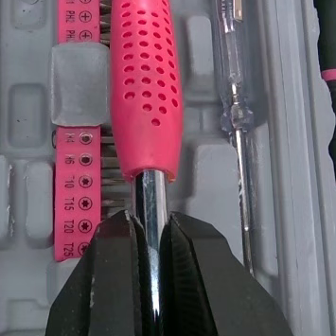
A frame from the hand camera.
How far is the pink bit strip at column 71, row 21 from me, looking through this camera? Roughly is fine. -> 136 mm
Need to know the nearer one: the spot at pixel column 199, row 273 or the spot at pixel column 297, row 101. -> the spot at pixel column 199, row 273
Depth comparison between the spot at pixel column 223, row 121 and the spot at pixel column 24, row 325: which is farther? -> the spot at pixel column 223, row 121
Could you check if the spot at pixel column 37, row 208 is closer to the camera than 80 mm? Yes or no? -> no
